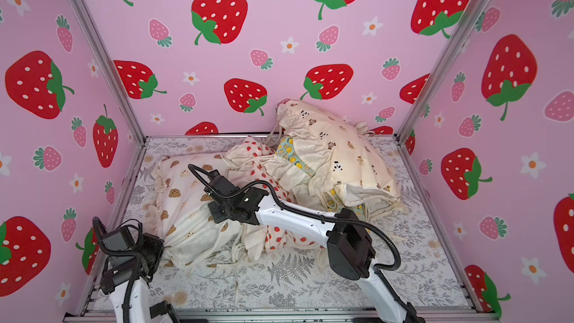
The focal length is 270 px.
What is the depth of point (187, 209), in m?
0.860
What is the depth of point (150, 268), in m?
0.689
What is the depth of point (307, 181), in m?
0.905
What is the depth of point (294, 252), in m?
0.908
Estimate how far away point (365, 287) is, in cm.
59.7
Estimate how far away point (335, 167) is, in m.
0.843
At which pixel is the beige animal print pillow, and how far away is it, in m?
(345, 159), 0.872 m
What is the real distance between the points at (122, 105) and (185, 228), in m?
0.590
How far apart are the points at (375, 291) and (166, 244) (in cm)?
57.7
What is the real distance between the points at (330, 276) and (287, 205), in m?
0.392
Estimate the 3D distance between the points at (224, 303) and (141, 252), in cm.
29.8
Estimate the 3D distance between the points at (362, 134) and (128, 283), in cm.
106.1
